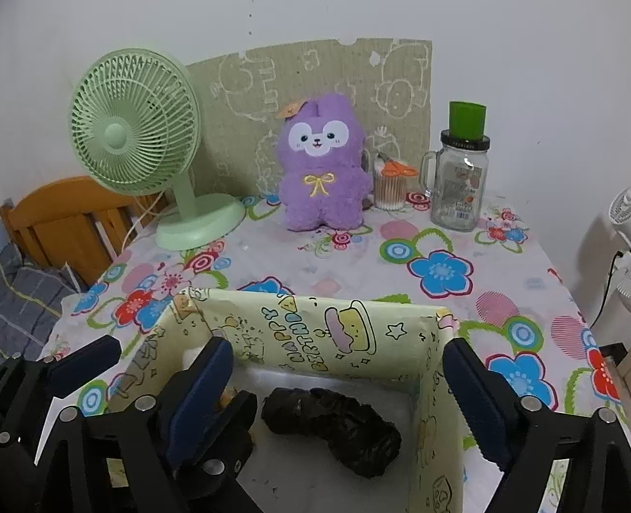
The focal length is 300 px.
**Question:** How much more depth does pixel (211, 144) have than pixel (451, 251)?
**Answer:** Something like 6.4 in.

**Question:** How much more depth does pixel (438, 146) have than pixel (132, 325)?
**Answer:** Something like 6.0 in.

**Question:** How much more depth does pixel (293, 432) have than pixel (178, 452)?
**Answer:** Something like 4.8 in.

